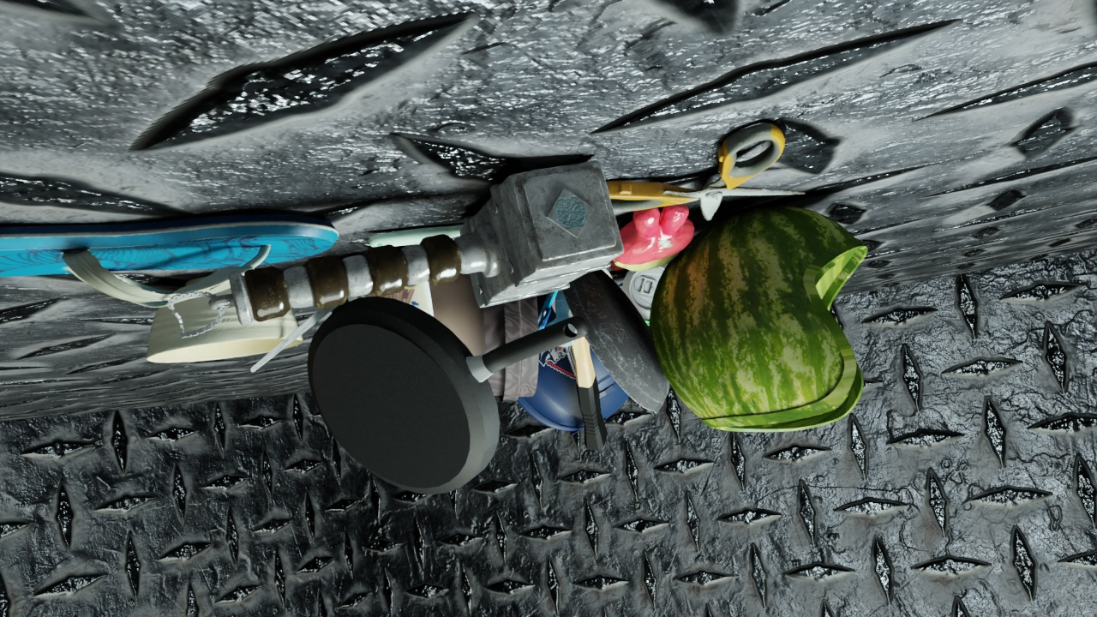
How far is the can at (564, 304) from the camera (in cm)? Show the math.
Edges: (550, 307), (612, 277)
Physical size ≈ 10.0 cm
Size in the image = √((612 − 550)² + (307 − 277)²) = 69 px
Focal length ≈ 790 px
Depth = focal length × physical size / size in the image = 790 × 10.0 / 69 = 114.5 cm
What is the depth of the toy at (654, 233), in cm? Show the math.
Edges: (620, 233), (694, 233)
Physical size ≈ 7.8 cm
Size in the image = 694 − 620 = 74 px
Depth = focal length × physical size / size in the image = 790 × 7.8 / 74 = 83.3 cm
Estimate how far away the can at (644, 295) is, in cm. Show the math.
Edges: (661, 266), (645, 321)
Physical size ≈ 8.8 cm
Size in the image = √((661 − 645)² + (321 − 266)²) = 57 px
Depth = focal length × physical size / size in the image = 790 × 8.8 / 57 = 122.0 cm
